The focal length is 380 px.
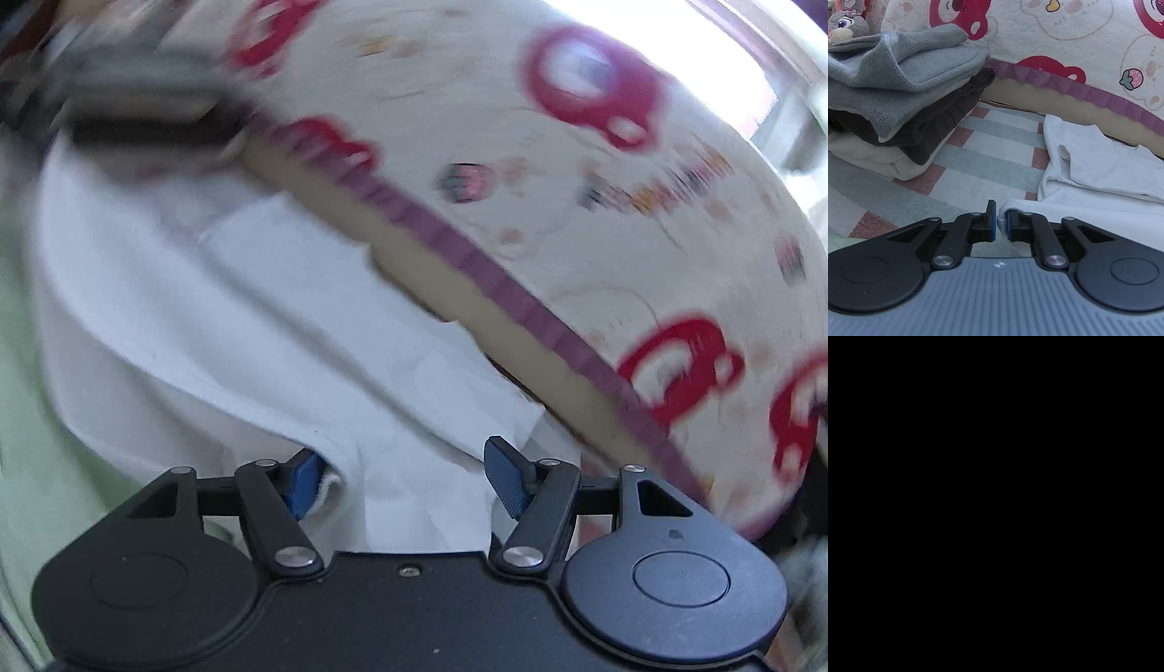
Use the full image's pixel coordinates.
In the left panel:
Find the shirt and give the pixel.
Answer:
(233, 309)

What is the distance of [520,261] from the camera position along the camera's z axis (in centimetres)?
53.8

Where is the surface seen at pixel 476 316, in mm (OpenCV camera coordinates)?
(109, -70, 595)

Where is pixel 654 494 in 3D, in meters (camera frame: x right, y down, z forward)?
(0.059, 0.032, 0.075)

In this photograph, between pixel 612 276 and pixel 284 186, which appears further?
pixel 284 186

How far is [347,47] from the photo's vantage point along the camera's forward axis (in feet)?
1.595

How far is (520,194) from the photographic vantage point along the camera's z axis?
0.504m

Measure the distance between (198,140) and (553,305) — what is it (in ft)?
2.023

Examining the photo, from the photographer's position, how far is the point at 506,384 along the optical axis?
547mm

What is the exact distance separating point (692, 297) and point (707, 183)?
0.581ft

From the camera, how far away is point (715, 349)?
17.81 inches

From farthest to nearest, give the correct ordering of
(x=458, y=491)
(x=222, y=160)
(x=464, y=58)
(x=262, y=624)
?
(x=222, y=160), (x=464, y=58), (x=458, y=491), (x=262, y=624)

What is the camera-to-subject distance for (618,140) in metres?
0.425

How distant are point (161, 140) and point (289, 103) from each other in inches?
9.62

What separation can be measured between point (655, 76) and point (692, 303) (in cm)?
35.3

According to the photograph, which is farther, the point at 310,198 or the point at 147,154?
the point at 310,198

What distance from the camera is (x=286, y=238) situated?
0.506 metres

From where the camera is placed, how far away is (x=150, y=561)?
0.048 m
